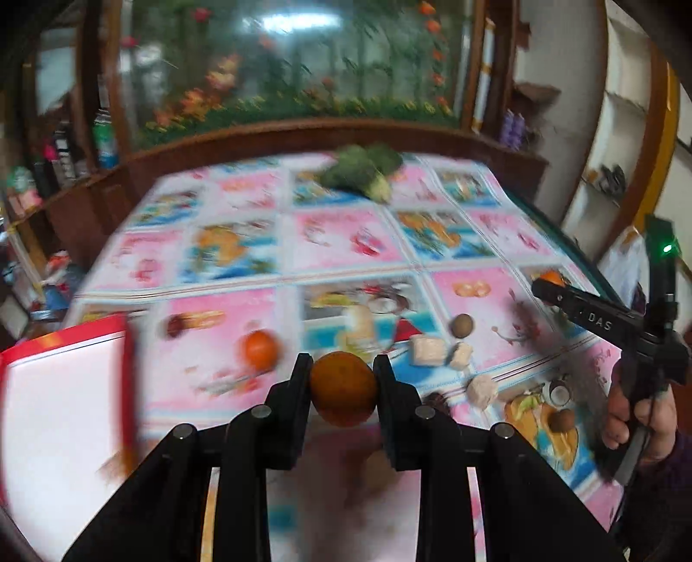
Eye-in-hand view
Pixel x=212, y=233 closer than 0.7 m to the lens? Yes
depth from camera for pixel x=211, y=208
(Unit: m) Just the number. 0.387
Depth to pixel x=427, y=164, please. (Unit: m) Just the number. 0.512
Quick check: how far is pixel x=273, y=512 from pixel x=416, y=429, in m? Just the number. 0.133
